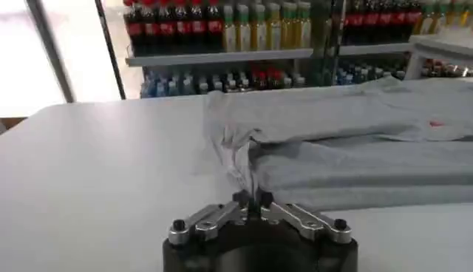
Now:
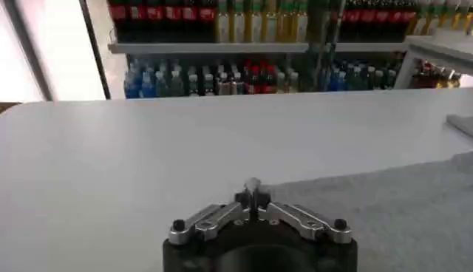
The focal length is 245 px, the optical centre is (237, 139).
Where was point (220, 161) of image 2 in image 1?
[212, 142]
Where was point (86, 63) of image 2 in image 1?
[106, 77]
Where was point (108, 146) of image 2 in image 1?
[120, 134]
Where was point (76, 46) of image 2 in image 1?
[98, 62]
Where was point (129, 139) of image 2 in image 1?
[137, 128]
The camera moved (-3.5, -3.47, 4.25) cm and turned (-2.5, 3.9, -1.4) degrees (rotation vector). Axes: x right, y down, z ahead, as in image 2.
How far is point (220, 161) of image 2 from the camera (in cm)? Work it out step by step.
Same point in image 1: (212, 142)
Lens distortion: small
Corrected for the turn = (212, 142) rotated by (2.5, -3.9, 1.4) degrees = (195, 130)
Shift in y = 130 - 161 = -31 px
Pixels from centre = 130 - 139 = -9 px
Depth = (focal length * move down - pixels from centre * move ahead) / shift = (245 * (-3.47) - (-9) * 4.25) / (-31) = (-850.15 - (-38.25)) / (-31) = -811.9 / (-31) = 26.2 cm
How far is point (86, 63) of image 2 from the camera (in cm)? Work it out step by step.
Same point in image 1: (106, 77)
Lens distortion: small
Corrected for the turn = (106, 77) rotated by (2.5, -3.9, 1.4) degrees = (84, 59)
Shift in y = 59 - 63 = -4 px, too small to triangulate
Depth ≈ 166.0 cm
